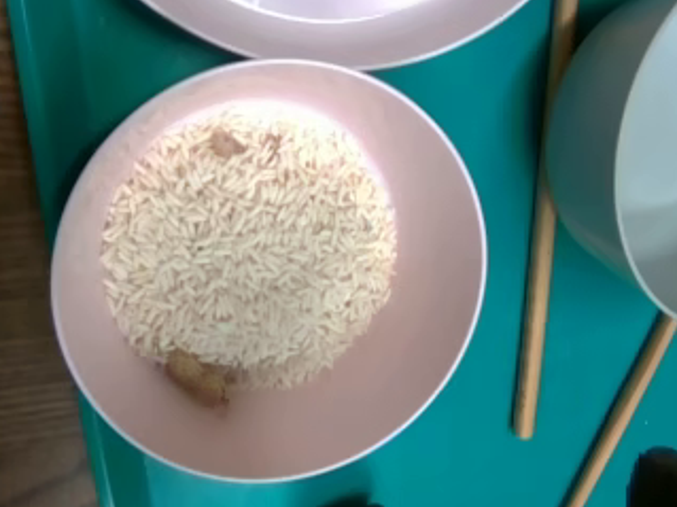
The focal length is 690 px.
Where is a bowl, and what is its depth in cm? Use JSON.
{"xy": [296, 431], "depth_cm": 21.2}
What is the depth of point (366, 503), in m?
0.26
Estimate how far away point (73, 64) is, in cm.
20.3
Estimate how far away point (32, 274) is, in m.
0.22
